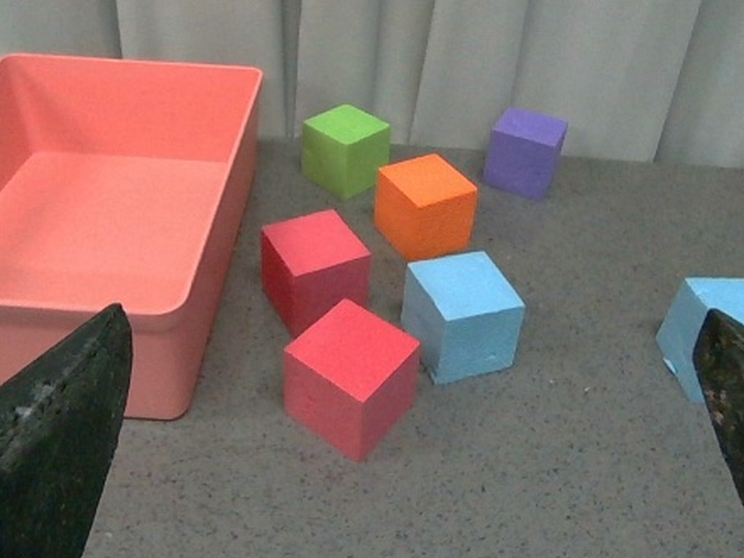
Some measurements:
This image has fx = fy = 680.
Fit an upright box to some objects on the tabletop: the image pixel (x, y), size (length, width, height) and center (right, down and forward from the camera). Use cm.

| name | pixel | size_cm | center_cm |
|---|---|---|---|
| pink cube | [352, 376] | [6.0, 5.7, 5.9] | [-1.2, 6.5, 41.6] |

